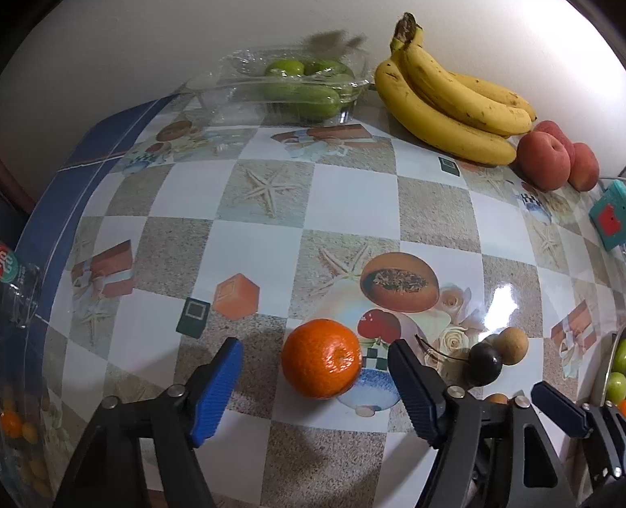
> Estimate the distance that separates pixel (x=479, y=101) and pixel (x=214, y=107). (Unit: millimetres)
272 millimetres or so.
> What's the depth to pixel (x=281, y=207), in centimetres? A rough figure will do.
The depth is 18 centimetres.
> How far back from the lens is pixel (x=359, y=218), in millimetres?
Roughly 172 millimetres from the viewpoint.
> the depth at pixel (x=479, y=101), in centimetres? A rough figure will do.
The camera is 16 centimetres from pixel (x=479, y=101).
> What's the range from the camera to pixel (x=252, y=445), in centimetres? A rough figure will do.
Close to 11 centimetres.
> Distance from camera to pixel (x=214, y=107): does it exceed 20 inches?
no
